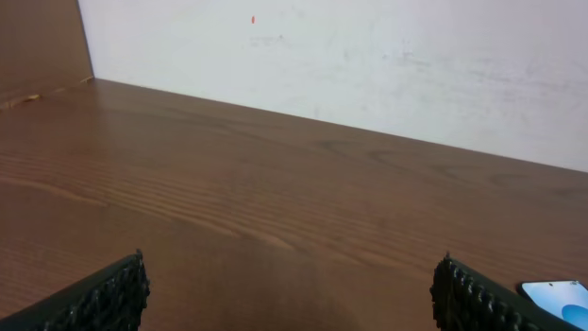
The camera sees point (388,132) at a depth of 61 centimeters.
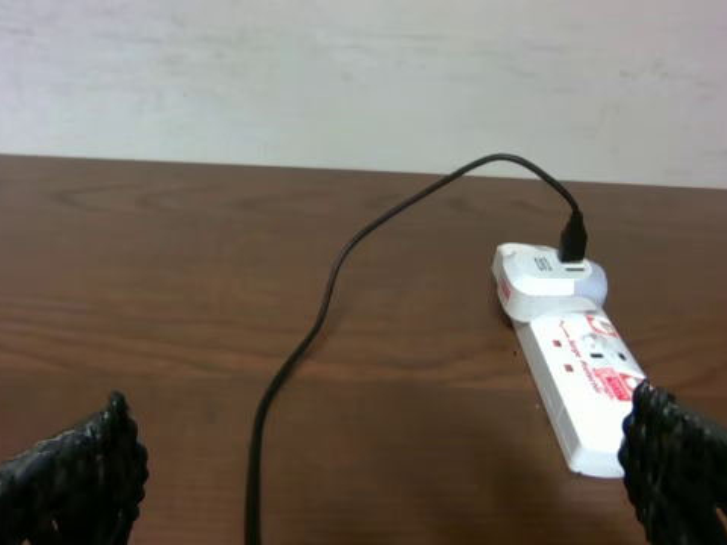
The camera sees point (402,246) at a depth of 46 centimeters.
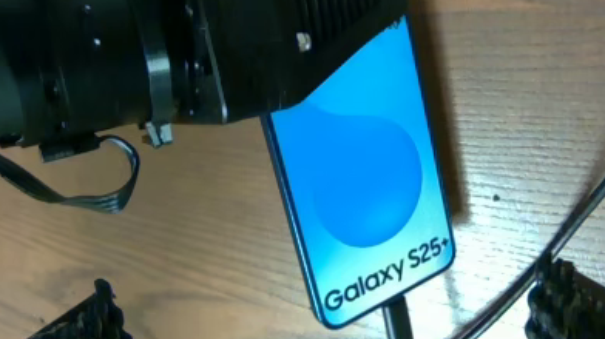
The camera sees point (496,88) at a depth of 23 centimeters.
